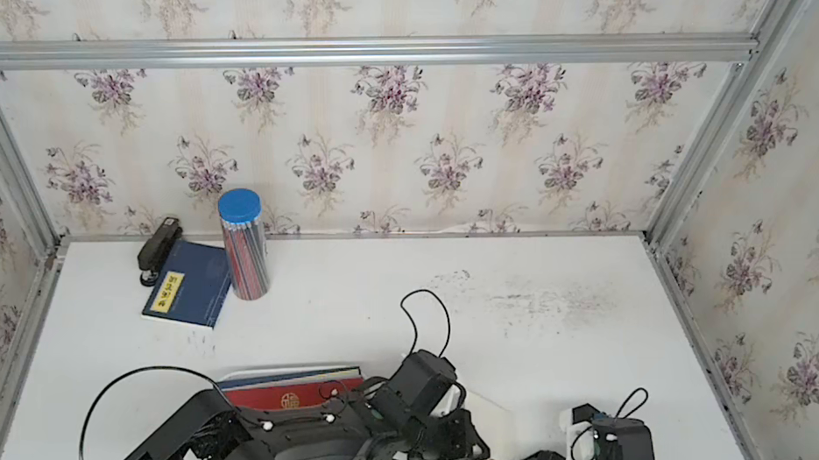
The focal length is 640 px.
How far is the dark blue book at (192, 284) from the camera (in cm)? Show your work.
Actual size ≈ 13.1 cm
Edge pixels: (159, 272), (224, 296)
Size in the image = √((224 - 159)² + (296 - 272)²) = 69 px
Distance from the camera = focal length × actual size / size in the image = 640 × 13.1 / 69 = 121.5 cm
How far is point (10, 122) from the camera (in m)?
1.068
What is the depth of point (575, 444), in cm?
81.3
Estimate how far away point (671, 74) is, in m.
1.033
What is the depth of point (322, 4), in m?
0.948
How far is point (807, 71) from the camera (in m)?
0.905
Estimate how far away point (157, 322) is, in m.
1.110
